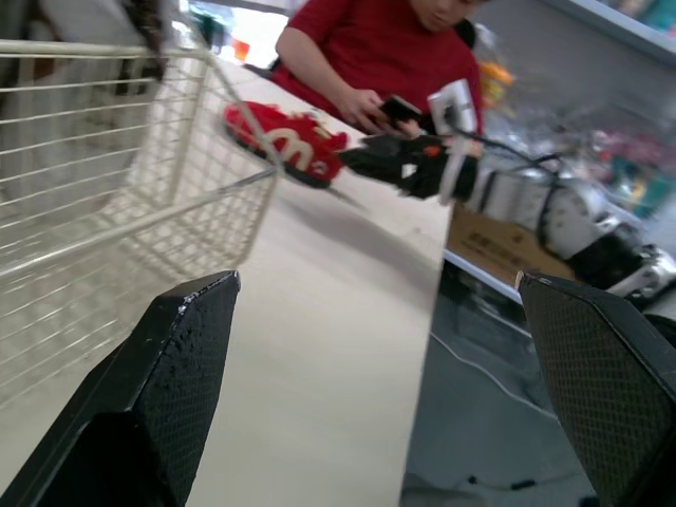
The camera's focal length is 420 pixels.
Seen from the camera, the spot at pixel 408,214 lies at a depth of 52.8 centimeters.
The spot at pixel 410,59 is at a depth of 89.3 centimeters.
The distance separating the spot at pixel 359,194 and the spot at pixel 641,416 is roughly 46.1 centimeters.
